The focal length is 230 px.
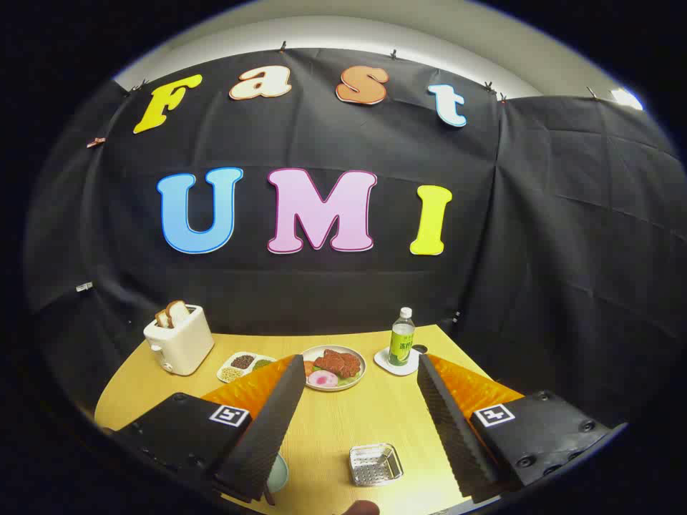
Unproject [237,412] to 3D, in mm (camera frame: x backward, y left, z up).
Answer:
(-65, 44, -68)

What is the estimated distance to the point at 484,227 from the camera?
3.104 ft

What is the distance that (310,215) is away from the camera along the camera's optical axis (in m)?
0.780

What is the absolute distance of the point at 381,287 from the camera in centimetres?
90.5

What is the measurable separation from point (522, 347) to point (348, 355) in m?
0.809

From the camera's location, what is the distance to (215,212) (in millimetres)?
705

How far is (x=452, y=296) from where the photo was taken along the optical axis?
1.006 m

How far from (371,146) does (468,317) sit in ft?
3.349

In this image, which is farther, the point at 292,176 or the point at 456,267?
the point at 456,267

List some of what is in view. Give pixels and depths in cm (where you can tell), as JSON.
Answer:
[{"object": "pale blue-green plate", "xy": [278, 473]}, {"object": "yellow table", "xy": [339, 422], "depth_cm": 39.0}, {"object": "wire cutlery holder", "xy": [375, 464]}, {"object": "green bottle", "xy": [403, 337], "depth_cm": 55.7}, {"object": "cream toaster", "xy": [178, 340], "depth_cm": 46.8}]

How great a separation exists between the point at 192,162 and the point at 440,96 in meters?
1.032

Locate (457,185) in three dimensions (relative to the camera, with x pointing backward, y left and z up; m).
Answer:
(-0.865, -0.473, 0.356)

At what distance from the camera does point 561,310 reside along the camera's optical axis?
61.2 cm

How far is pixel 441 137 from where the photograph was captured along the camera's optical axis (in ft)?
2.599

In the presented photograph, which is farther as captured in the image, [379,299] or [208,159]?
[379,299]

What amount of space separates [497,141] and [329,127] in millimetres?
823

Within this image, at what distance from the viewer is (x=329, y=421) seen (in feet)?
1.289

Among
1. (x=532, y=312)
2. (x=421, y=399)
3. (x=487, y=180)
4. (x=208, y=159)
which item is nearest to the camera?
(x=421, y=399)
